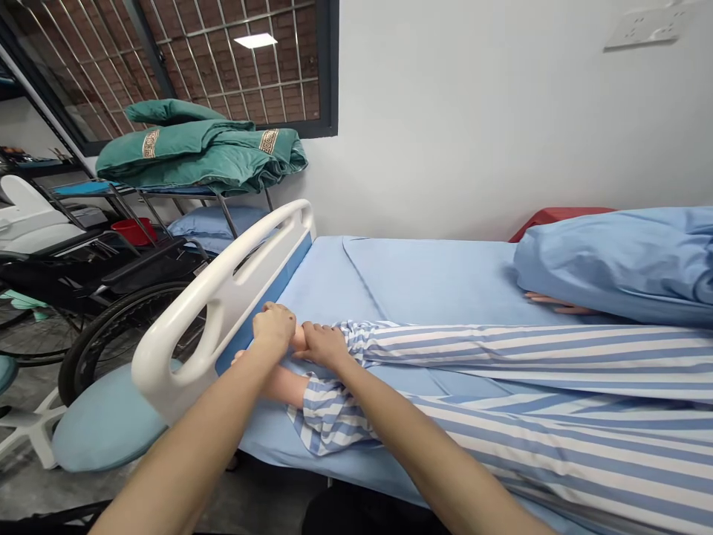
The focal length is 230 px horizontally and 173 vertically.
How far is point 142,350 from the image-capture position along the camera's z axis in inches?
9.75

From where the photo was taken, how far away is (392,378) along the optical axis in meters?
0.49

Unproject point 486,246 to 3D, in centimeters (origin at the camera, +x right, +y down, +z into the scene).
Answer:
(47.3, -10.7, 101.4)

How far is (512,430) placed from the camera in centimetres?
35.8

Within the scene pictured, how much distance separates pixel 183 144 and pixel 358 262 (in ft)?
2.90

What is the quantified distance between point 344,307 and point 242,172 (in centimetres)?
77.3

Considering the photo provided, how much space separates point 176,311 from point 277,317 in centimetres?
15.5

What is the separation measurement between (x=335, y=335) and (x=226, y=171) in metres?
0.84

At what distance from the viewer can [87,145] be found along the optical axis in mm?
1229

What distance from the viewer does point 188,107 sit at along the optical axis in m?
0.83

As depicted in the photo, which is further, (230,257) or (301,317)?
(301,317)

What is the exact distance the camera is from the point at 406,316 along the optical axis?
2.077 feet

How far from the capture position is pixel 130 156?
80.3 cm

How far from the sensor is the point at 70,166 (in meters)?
1.25

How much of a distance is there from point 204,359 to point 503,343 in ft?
1.79

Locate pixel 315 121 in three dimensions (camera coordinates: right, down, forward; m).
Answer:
(-0.202, -0.928, 1.090)

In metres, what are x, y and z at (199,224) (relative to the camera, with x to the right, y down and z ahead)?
(-0.946, -0.350, 1.225)

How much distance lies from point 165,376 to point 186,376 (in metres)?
0.05

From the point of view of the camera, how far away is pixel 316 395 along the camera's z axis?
1.203 ft
